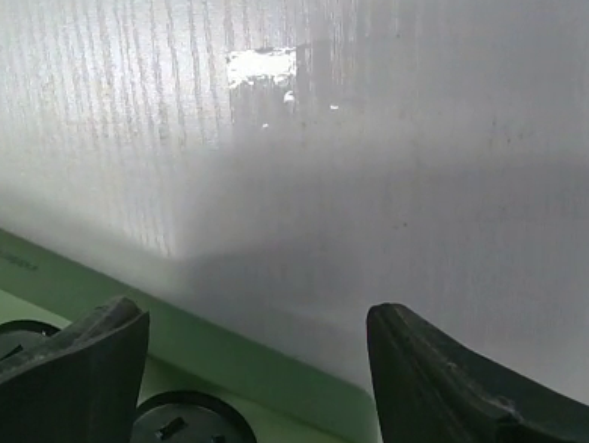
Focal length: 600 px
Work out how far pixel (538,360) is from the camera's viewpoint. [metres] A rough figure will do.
about 0.17 m
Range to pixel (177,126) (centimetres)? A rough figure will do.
about 16 cm
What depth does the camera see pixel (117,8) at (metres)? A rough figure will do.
about 0.16 m
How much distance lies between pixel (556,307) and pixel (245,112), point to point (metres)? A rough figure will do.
about 0.10 m
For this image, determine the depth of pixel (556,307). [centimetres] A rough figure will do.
about 17 cm
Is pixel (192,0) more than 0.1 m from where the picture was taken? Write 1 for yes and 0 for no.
1
